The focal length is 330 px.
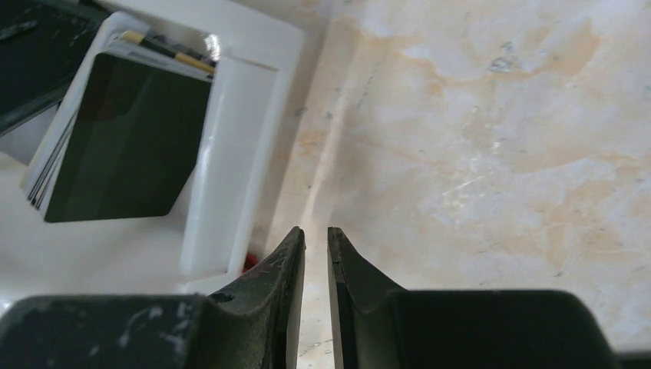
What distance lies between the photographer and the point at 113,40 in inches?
4.78

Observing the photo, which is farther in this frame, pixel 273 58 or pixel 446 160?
pixel 446 160

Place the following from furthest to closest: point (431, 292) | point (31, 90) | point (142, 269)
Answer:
point (142, 269)
point (31, 90)
point (431, 292)

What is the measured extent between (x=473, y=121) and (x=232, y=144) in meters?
0.101

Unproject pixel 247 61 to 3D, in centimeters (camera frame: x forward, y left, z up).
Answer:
(12.0, 2.8, 4.6)

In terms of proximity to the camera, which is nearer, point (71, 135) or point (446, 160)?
point (71, 135)

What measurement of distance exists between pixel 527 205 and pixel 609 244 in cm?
4.0

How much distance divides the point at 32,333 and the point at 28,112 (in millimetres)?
119

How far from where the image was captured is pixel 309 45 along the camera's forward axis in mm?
145

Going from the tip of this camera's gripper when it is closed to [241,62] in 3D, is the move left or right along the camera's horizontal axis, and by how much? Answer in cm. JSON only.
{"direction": "left", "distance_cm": 2.6}

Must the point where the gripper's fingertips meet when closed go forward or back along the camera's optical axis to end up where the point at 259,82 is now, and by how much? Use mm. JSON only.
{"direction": "back", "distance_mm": 23}

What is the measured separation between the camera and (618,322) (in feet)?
0.517

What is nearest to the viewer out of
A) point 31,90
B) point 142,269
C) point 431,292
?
point 431,292

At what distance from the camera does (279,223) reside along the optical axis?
17.4 centimetres

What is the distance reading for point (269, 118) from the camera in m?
0.136

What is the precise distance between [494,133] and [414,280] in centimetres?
8.1

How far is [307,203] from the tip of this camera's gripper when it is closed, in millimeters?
23

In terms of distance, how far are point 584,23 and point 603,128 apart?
0.140 feet

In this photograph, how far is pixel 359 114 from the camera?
0.494 ft

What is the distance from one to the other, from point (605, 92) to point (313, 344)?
18.6 cm

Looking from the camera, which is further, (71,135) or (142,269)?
(142,269)

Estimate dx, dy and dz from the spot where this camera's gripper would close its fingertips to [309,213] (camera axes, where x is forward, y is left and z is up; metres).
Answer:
(0.020, 0.004, 0.007)

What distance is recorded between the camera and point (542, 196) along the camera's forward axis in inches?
5.79

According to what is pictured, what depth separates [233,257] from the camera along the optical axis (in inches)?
6.00

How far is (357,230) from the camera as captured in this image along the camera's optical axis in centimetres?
16.7

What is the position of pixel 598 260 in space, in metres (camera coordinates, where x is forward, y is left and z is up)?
(0.151, -0.125, -0.034)

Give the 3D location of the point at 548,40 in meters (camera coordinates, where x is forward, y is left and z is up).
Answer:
(0.129, -0.088, 0.058)
